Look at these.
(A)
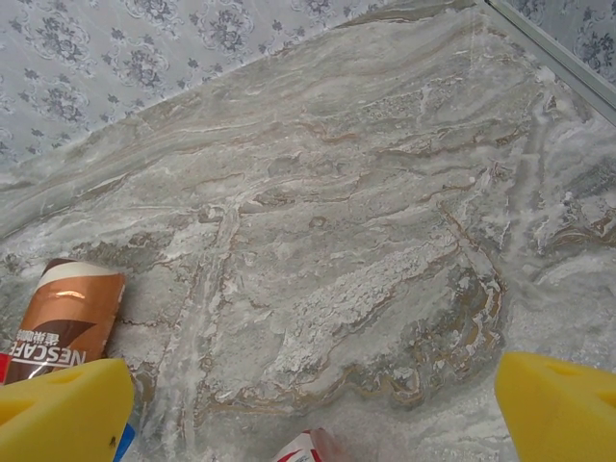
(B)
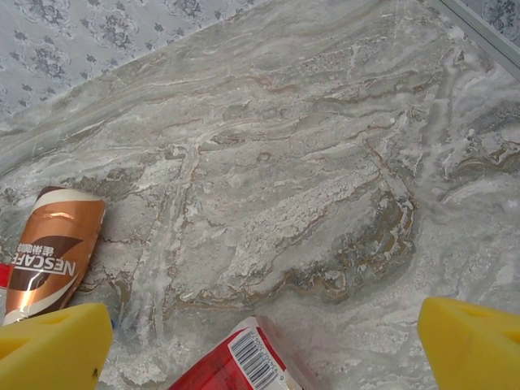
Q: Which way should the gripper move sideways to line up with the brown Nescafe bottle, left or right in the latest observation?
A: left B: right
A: A
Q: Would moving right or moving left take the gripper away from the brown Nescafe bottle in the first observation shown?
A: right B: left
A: A
